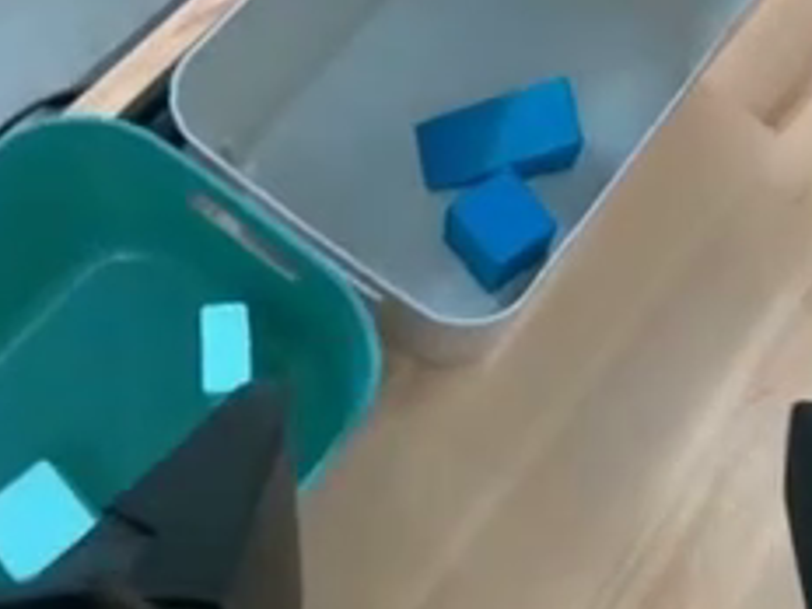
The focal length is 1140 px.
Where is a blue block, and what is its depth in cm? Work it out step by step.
Pixel: (516, 131)
Edge pixels: (423, 157), (579, 118)
Apparent span = sqrt((579 - 423)^2 + (157 - 118)^2) = 161 px
Actual span ≈ 6.4 cm
Depth = focal length * actual span / apparent span = 1140 * 6.4 / 161 = 45.3 cm
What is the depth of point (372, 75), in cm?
46.9
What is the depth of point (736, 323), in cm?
45.6
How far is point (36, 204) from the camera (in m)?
0.384
